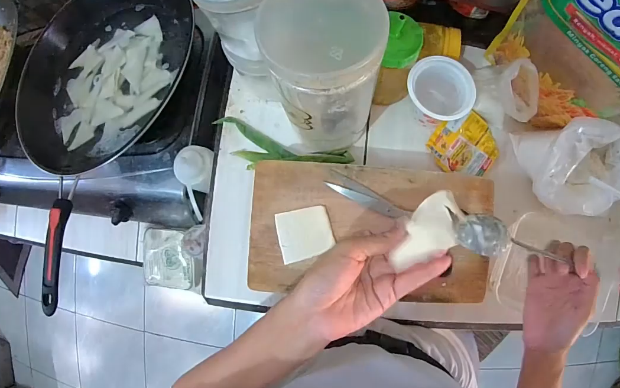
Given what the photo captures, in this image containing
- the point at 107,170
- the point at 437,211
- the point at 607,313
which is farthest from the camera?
the point at 107,170

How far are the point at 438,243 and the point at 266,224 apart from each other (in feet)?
0.599

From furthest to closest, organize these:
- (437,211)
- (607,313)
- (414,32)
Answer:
(607,313) → (414,32) → (437,211)

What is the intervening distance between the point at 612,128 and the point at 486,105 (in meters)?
0.164

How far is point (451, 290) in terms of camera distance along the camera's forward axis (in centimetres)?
34.1

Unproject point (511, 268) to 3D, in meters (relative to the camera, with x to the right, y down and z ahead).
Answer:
(0.246, 0.088, 0.390)

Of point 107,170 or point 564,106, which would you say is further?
point 107,170

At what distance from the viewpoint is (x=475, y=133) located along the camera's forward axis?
41.0 centimetres

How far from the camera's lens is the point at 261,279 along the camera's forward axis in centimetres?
36.0

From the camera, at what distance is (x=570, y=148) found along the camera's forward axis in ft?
1.009

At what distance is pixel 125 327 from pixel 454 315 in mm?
1398

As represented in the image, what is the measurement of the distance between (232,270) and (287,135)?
176 mm

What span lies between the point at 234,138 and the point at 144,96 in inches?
7.54

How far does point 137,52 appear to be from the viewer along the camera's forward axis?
1.668 feet

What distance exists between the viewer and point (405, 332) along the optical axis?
38.0 cm

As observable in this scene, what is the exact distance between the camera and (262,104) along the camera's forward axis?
447mm

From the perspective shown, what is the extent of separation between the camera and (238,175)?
0.432m

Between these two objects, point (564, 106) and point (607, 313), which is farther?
point (607, 313)

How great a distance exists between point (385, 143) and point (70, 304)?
1641 mm

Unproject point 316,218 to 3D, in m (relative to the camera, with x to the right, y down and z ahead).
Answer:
(0.006, 0.024, 0.357)

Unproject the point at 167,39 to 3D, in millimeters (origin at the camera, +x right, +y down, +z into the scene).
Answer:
(-228, -248, 511)

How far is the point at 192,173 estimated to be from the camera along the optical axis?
1.467 ft
